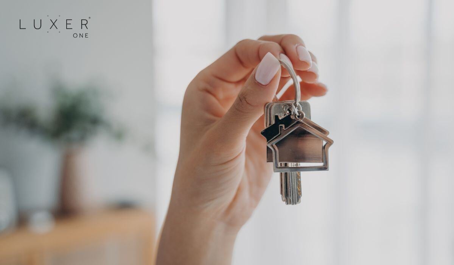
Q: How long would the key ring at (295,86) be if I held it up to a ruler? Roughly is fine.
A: 3 cm.
